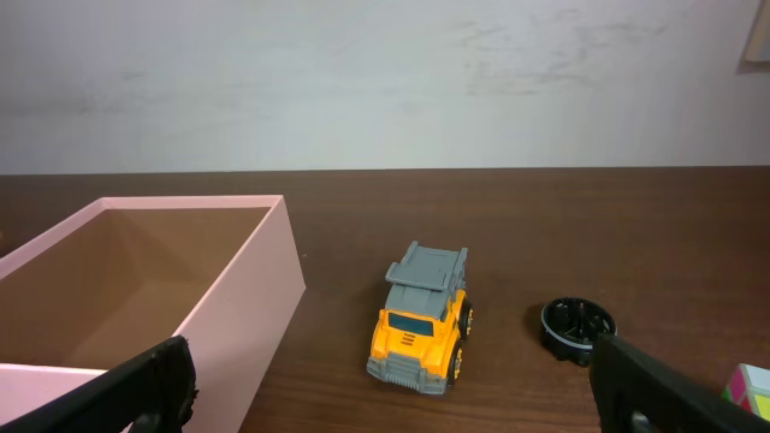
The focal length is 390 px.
Operator: How far off is the yellow toy truck from the hand's fingertips in centimetres? Reply in plain English.
Robot: Something like 16.9 cm.
Operator: Sideways adjustment for the colourful cube in centimetres? Reply in plain English.
Robot: Close to 18.9 cm to the right.
Operator: How far must I push the gripper forward so the fingertips line up with the colourful cube in centimetres? Reply in plain English.
Robot: That'd be 7.5 cm.
Operator: Where does the colourful cube lie vertically with respect to the gripper's line of approach, according to the wrist camera in centimetres? Reply in plain English.
Robot: Moving 9.5 cm down aligns it.
